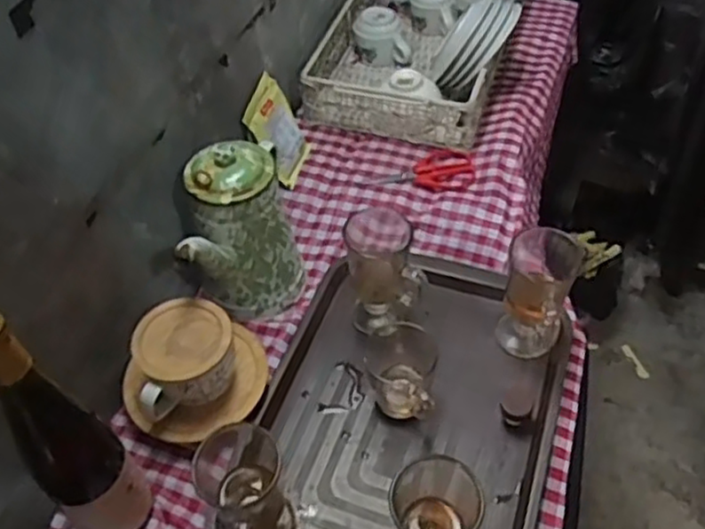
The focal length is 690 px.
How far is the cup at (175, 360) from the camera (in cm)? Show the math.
Opposite edges: (162, 302), (162, 419)
Physical size across the view ~ 12.2 cm
Size in the image = 419 - 302 = 117 px
Distance from the camera = focal length * physical size / size in the image = 690 * 12.2 / 117 = 71.9 cm
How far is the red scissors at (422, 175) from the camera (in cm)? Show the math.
Opposite edges: (353, 181), (473, 181)
Physical size across the view ~ 16.4 cm
Size in the image = 473 - 353 = 120 px
Distance from the camera = focal length * physical size / size in the image = 690 * 16.4 / 120 = 94.3 cm
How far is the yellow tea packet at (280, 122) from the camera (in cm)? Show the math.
Opposite edges: (265, 71), (291, 189)
Physical size across the view ~ 16.3 cm
Size in the image = sqrt((291 - 265)**2 + (189 - 71)**2) = 121 px
Distance from the camera = focal length * physical size / size in the image = 690 * 16.3 / 121 = 93.0 cm
